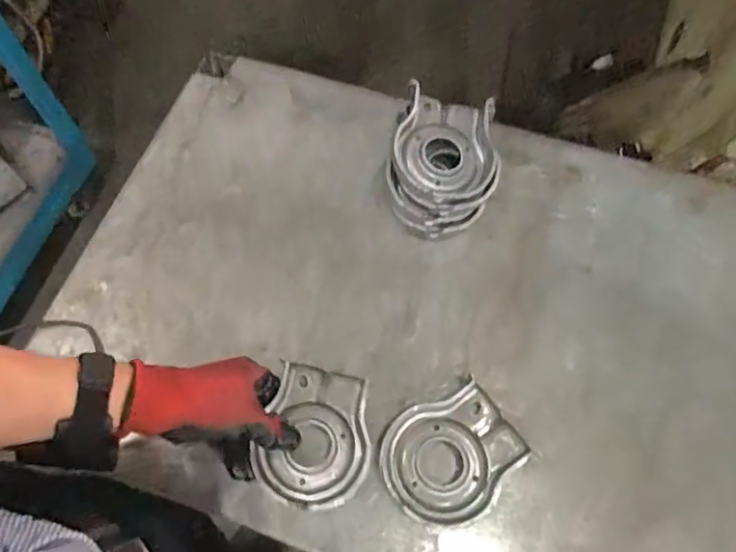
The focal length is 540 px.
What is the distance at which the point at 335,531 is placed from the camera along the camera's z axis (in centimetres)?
46.8

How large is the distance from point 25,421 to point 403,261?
373 mm

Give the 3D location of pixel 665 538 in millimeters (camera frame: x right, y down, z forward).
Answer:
(248, 221, 473)

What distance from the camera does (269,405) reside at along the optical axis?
478mm

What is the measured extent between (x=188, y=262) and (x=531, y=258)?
14.36 inches

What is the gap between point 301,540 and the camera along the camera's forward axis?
1.537 ft

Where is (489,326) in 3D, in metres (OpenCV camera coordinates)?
(0.122, 0.051, 0.555)

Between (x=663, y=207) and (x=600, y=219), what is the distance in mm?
68

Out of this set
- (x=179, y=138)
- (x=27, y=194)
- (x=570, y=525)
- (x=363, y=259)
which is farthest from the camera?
(x=27, y=194)

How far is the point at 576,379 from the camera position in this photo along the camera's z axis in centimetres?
53.0

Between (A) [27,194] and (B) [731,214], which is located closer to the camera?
(B) [731,214]

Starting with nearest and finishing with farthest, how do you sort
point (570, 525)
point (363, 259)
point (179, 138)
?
point (570, 525) → point (363, 259) → point (179, 138)

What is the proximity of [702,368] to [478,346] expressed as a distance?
7.80 inches

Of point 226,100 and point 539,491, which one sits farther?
point 226,100

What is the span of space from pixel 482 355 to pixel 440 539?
172mm

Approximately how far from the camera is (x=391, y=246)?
1.901 ft

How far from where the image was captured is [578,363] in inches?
21.09

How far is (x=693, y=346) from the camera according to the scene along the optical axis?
528mm

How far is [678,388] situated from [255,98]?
547mm

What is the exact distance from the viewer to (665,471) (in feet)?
1.606

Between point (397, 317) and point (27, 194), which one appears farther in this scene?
point (27, 194)

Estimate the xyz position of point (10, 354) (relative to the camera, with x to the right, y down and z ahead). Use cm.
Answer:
(-23.2, 5.1, 33.4)

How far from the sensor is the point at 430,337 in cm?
54.7
